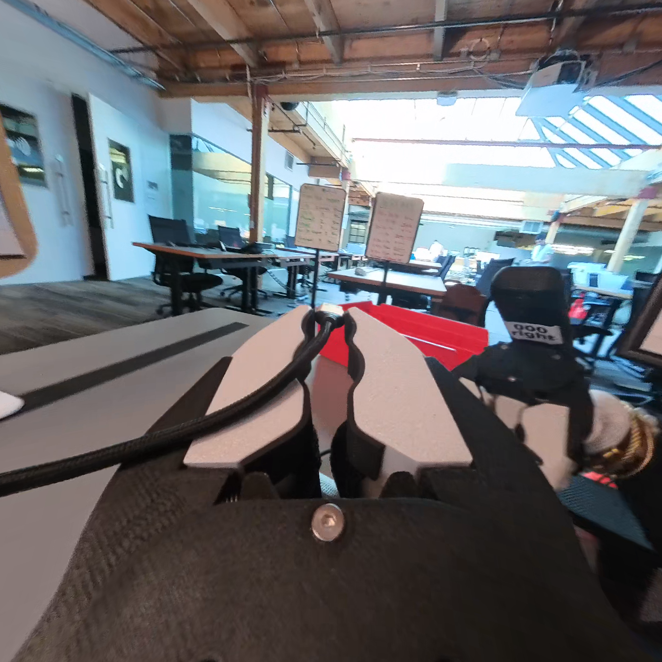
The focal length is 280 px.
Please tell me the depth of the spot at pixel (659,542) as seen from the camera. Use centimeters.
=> ~24.9 cm
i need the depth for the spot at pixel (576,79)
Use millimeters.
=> ~2501 mm
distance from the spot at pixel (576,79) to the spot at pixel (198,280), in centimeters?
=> ~396.3 cm
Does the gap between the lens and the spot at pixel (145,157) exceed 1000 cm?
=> no
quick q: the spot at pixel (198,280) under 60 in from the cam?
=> no
